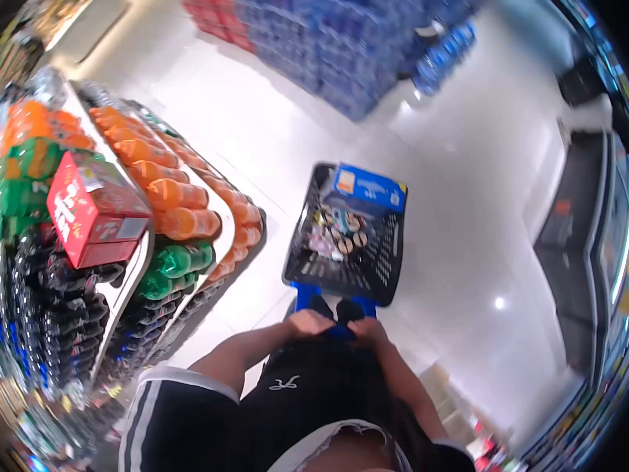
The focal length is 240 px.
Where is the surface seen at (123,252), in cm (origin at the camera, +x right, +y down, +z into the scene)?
(-45.7, 4.1, 44.8)

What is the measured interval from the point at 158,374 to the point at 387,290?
29.66 inches

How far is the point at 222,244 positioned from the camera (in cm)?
87.7

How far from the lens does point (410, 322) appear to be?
1347 millimetres

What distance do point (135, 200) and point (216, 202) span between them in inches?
17.30

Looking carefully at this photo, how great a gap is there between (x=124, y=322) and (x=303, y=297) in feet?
2.31

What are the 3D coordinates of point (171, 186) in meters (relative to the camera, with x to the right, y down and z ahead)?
(-0.418, -0.148, 0.615)

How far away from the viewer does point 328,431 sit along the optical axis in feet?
0.55

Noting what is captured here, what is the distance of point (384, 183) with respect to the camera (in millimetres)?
824

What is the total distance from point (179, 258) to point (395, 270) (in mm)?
706

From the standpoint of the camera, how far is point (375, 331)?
536mm

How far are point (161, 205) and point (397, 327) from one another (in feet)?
4.37

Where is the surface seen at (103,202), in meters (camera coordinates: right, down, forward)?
(-0.413, -0.067, 0.338)

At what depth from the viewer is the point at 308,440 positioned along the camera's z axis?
0.520 feet

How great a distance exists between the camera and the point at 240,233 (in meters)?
1.05

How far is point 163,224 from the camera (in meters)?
0.58

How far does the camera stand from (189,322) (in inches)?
51.26

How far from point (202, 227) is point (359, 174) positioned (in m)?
0.56
